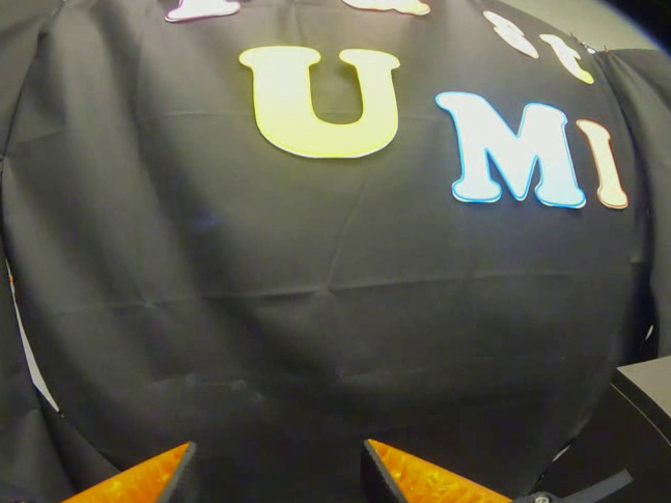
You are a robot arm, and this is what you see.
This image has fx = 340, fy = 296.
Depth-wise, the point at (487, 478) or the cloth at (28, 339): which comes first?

The cloth at (28, 339)

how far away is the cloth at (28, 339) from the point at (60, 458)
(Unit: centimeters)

Roughly 26.4 centimeters

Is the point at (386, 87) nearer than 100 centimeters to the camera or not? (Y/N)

Y

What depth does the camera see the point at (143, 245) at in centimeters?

Roughly 51.0 centimeters

